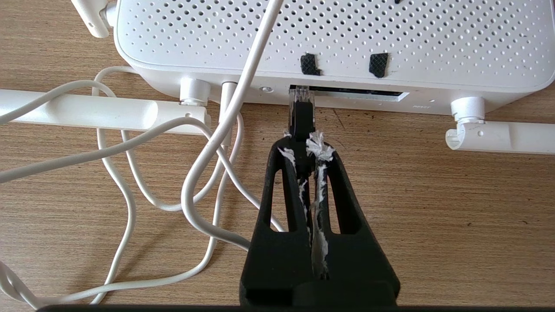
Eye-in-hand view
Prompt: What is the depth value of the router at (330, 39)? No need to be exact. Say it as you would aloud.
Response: thirteen centimetres

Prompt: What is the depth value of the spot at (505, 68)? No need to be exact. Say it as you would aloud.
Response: thirteen centimetres

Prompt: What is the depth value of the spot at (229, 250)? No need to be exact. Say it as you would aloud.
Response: fifteen centimetres

